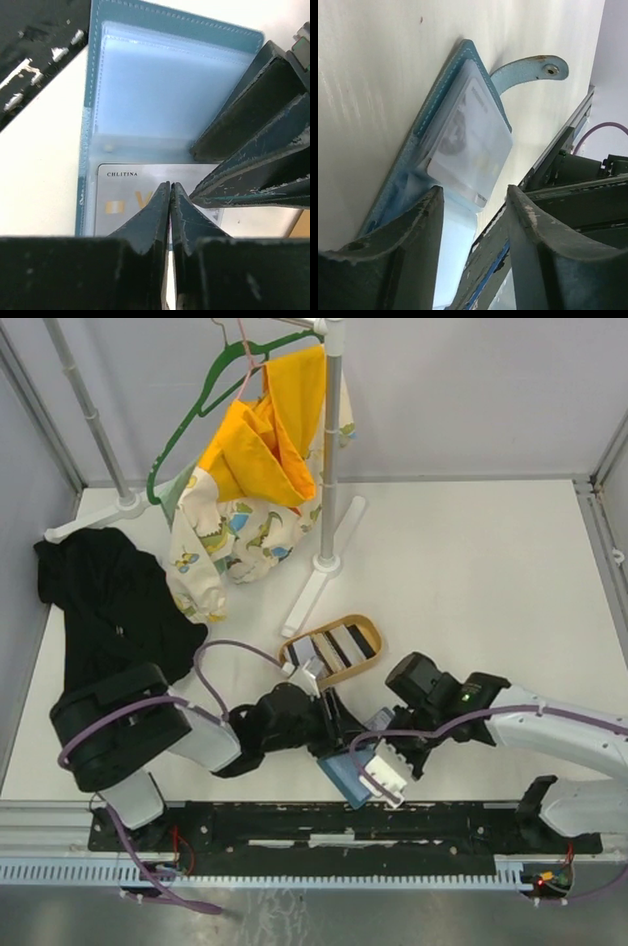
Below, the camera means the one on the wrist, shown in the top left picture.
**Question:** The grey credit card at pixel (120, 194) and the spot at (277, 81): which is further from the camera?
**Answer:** the grey credit card at pixel (120, 194)

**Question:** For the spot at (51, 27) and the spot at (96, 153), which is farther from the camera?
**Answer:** the spot at (96, 153)

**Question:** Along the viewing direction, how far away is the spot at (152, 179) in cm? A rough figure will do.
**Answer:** about 18 cm

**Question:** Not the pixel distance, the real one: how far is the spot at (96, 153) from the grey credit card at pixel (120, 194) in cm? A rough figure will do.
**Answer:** about 3 cm

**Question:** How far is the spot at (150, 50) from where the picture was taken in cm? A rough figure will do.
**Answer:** about 16 cm

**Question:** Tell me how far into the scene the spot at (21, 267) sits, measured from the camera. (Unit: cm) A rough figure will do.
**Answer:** about 3 cm

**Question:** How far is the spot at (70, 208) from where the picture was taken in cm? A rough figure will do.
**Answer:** about 18 cm

